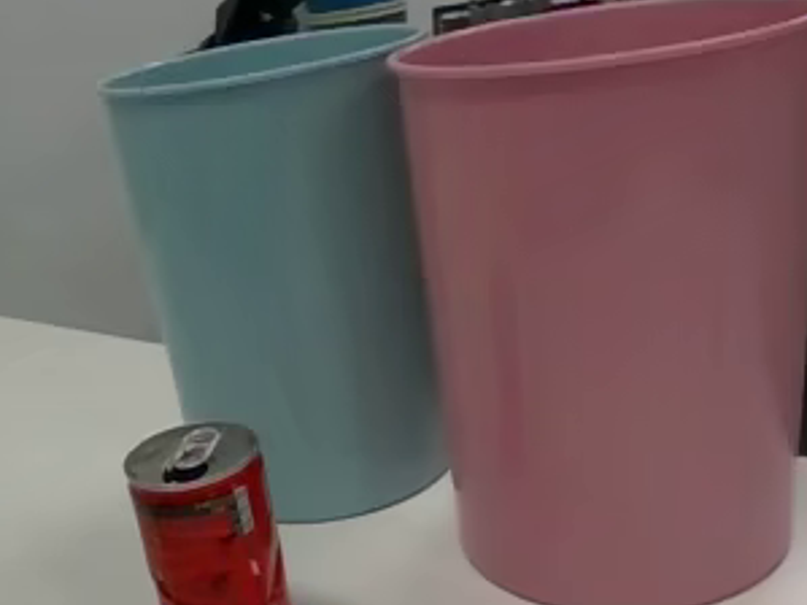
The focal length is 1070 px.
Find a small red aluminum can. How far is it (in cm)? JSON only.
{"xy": [217, 563], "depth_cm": 39.3}
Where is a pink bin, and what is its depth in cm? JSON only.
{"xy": [619, 295], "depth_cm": 37.1}
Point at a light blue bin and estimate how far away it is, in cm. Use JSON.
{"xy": [279, 274], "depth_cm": 48.5}
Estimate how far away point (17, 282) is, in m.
1.768
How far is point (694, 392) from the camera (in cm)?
38.7
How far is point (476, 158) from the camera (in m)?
0.371
